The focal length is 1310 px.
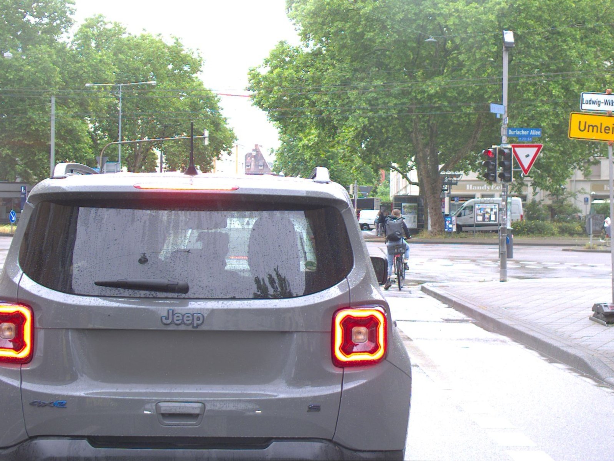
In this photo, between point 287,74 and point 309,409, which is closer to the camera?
point 309,409

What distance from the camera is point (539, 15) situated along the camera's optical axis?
6964 centimetres

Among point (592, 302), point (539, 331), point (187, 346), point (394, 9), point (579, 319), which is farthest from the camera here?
point (394, 9)

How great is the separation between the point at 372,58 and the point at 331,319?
226 ft

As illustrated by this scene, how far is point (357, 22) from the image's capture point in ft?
234

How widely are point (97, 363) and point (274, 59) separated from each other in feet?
240

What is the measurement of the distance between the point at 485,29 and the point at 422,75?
935 centimetres

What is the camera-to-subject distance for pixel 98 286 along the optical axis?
4.76m

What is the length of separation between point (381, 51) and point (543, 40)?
11.2 meters

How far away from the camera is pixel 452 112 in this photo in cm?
7452

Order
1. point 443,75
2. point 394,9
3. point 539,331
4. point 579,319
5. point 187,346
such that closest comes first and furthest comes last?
point 187,346 < point 539,331 < point 579,319 < point 394,9 < point 443,75

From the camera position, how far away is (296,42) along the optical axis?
78.6 metres

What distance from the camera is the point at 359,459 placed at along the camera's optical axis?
4848 mm

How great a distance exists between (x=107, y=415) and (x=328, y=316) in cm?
88

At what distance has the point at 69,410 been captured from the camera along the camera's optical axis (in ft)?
15.7

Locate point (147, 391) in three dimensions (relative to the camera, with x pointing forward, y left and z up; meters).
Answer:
(4.76, 0.58, -0.58)

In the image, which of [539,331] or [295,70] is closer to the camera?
[539,331]

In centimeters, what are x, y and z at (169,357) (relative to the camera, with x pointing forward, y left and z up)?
(479, 50, -46)

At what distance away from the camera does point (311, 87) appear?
2966 inches

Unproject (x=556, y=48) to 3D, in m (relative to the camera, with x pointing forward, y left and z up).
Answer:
(72.51, -13.79, 9.95)

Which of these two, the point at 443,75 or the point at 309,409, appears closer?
the point at 309,409

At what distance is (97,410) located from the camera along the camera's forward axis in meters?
4.74

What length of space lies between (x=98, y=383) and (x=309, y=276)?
0.86 meters
